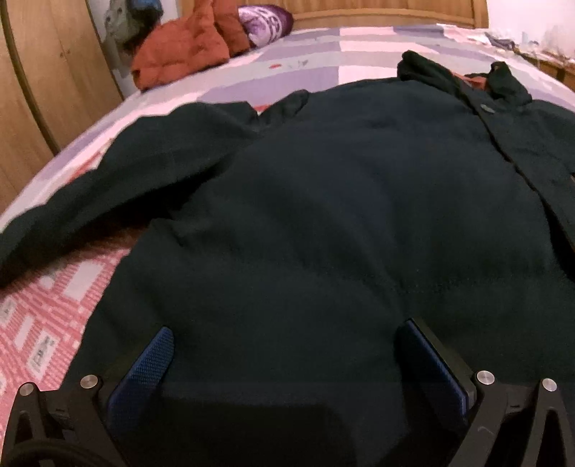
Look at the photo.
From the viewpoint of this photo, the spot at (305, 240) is 12.4 cm away.
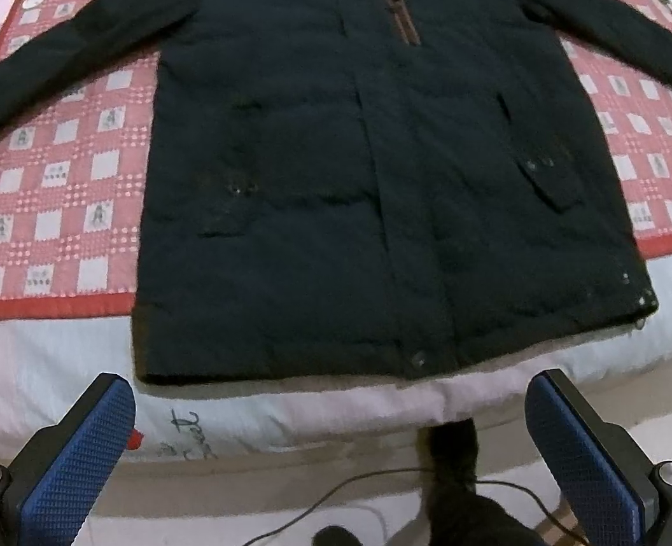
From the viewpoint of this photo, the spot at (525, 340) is 45.9 cm away.
